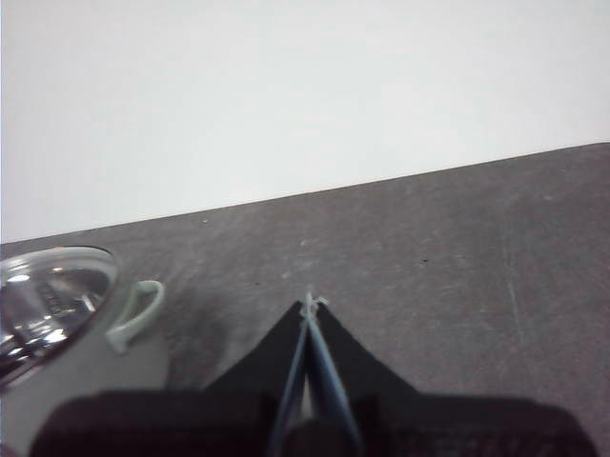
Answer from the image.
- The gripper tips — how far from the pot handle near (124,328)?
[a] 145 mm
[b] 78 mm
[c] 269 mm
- [c]
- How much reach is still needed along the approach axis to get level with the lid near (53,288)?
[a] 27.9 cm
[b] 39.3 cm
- [a]
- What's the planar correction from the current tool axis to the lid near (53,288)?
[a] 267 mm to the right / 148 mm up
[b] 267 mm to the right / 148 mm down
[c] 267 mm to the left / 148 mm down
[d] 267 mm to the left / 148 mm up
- [c]
